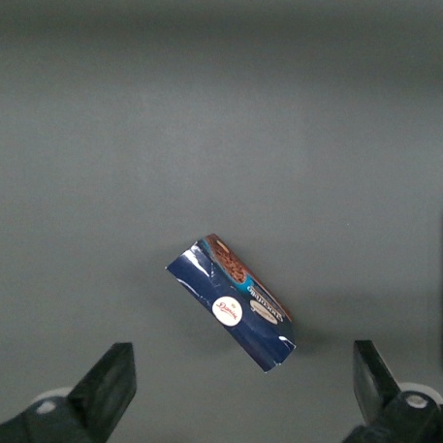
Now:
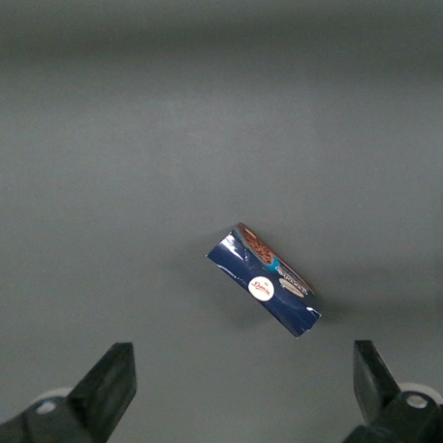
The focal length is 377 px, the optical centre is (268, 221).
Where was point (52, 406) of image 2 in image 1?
on the gripper
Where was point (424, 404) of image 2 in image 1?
on the gripper
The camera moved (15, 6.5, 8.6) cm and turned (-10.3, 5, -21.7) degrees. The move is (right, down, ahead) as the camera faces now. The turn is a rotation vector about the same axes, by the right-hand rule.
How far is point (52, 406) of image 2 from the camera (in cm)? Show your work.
Same point in image 1: it moves with the camera, so can't triangulate
Depth by eye ≈ 10.4 cm
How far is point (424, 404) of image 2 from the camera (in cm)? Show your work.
Same point in image 1: it moves with the camera, so can't triangulate
Depth by eye ≈ 10.1 cm
